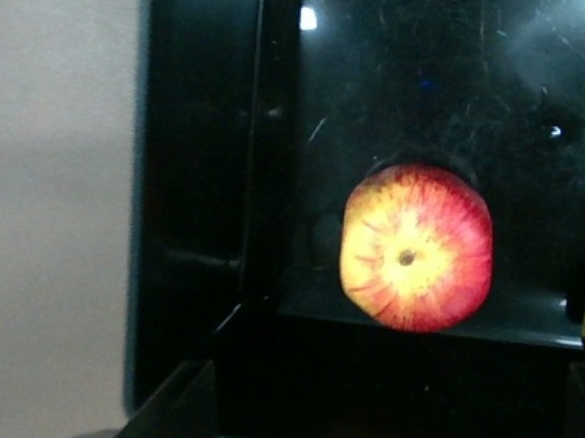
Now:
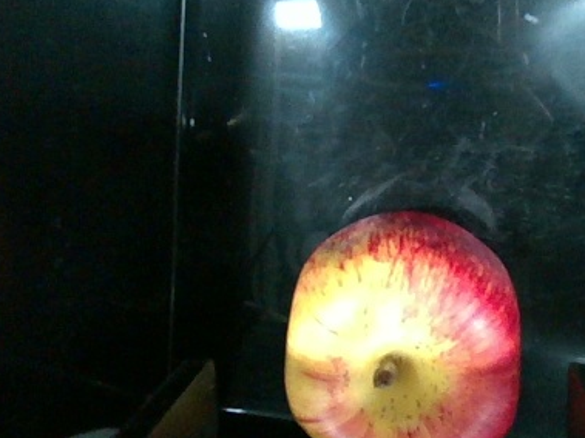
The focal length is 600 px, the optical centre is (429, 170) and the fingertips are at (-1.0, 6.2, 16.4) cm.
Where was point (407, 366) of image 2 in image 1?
[420, 254]
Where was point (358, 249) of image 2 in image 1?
[389, 180]
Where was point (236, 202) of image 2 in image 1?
[294, 161]
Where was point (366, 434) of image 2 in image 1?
[394, 297]
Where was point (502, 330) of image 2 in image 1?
[480, 229]
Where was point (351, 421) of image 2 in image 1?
[384, 289]
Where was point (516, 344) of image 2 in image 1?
[489, 239]
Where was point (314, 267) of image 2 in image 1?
[359, 194]
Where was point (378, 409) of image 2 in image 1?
[402, 281]
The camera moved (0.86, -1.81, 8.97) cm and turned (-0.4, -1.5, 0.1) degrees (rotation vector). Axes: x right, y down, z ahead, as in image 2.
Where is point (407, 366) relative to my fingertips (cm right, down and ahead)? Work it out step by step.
Same point in image 1: (420, 254)
Lens distortion: small
Corrected for the turn = (420, 254) rotated by (0.4, 1.5, -0.1) degrees = (436, 250)
Disparity in y = 250 - 366 = -116 px
Pixels from centre = 250 - 170 = 80 px
Depth = (focal length * move down - pixels from centre * move ahead) / disparity = (600 * (-1.81) - 80 * 8.97) / (-116) = (-1086 - 717.6) / (-116) = -1803.6 / (-116) = 15.5 cm
Right of the camera = (x - centre x) * depth / focal length = (407 - 429) * 15.5 / 600 = -0.6 cm
Down from the camera = (y - centre y) * depth / focal length = (366 - 170) * 15.5 / 600 = 5.1 cm
From the fingertips = (right, down, depth) - fingertips = (-0.6, 5.1, 15.5) - (-1.0, 6.2, 16.4) = (0.4, -1.1, -0.9) cm
Would closing now pinch that exact spot? maybe
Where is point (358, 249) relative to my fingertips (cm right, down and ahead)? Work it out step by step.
Same point in image 1: (389, 180)
Lens distortion: small
Corrected for the turn = (389, 180) rotated by (0.4, 1.5, -0.1) degrees = (405, 176)
Disparity in y = 176 - 249 = -73 px
Pixels from centre = 176 - 170 = 6 px
Depth = (focal length * move down - pixels from centre * move ahead) / disparity = (600 * (-1.81) - 6 * 8.97) / (-73) = (-1086 - 53.82) / (-73) = -1139.82 / (-73) = 15.6 cm
Right of the camera = (x - centre x) * depth / focal length = (358 - 429) * 15.6 / 600 = -1.8 cm
Down from the camera = (y - centre y) * depth / focal length = (249 - 170) * 15.6 / 600 = 2.1 cm
From the fingertips = (right, down, depth) - fingertips = (-1.8, 2.1, 15.6) - (-1.0, 6.2, 16.4) = (-0.8, -4.1, -0.8) cm
Would closing now pinch that exact spot? no
